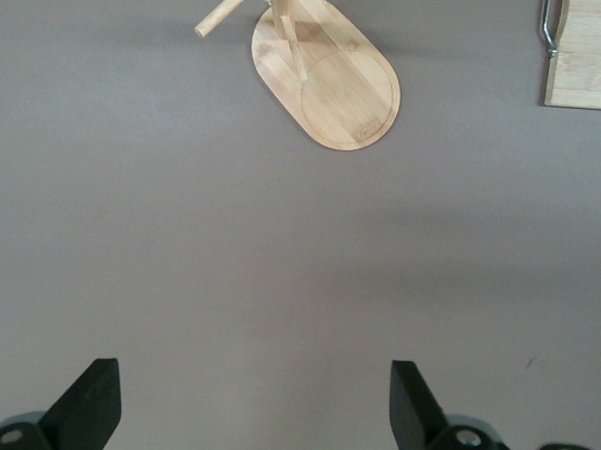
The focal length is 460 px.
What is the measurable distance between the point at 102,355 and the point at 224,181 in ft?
1.027

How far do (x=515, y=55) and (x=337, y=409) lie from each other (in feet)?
1.789

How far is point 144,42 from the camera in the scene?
1.932ft

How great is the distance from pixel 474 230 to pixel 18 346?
672mm

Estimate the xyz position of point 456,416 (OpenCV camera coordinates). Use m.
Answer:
(0.228, 0.279, 0.682)

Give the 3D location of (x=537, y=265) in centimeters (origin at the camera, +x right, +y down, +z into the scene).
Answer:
(32.7, 5.6, 64.6)

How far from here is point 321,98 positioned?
0.594 metres

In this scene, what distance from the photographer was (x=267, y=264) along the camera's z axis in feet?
2.102

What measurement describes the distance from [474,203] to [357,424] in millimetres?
361

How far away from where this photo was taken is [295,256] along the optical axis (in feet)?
2.098

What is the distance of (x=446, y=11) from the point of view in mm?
588

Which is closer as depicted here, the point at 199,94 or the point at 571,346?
the point at 199,94

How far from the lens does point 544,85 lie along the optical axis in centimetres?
60.5

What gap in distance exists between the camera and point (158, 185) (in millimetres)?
620

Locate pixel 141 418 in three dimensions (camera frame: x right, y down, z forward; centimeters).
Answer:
(-23.6, 28.7, 67.7)

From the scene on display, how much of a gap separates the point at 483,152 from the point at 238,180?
0.329 meters

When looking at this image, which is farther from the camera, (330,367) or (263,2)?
(330,367)

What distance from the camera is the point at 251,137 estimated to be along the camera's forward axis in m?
0.612

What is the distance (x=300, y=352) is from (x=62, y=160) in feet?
1.399

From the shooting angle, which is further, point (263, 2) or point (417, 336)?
point (417, 336)

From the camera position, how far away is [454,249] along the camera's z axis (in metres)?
0.640
